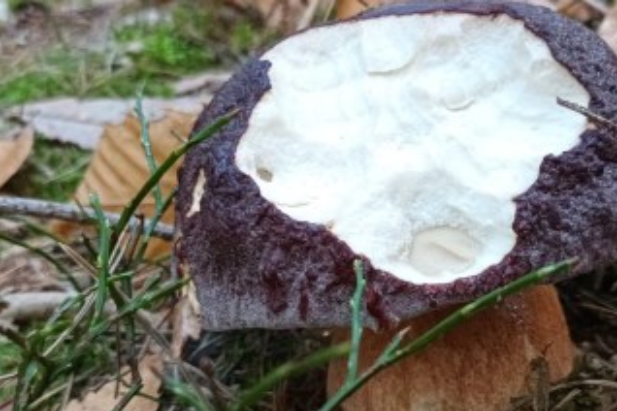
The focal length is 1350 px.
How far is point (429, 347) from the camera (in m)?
0.299
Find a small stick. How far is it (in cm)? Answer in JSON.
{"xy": [16, 210], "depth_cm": 33.1}
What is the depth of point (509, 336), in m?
0.302
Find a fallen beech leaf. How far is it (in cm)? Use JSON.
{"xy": [97, 115], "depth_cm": 44.1}
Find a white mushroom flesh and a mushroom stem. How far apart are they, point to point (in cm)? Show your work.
White mushroom flesh: pixel (412, 134), depth ≈ 29.0 cm
Mushroom stem: pixel (453, 382), depth ≈ 30.0 cm
Difference in the image plane ≈ 5.5 cm
Depth difference = 30.0 - 29.0 = 1.0 cm
Straight-line distance = √(difference in the image plane² + depth difference²) = √(5.5² + 1.0²) = 5.6 cm
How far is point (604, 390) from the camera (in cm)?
31.6
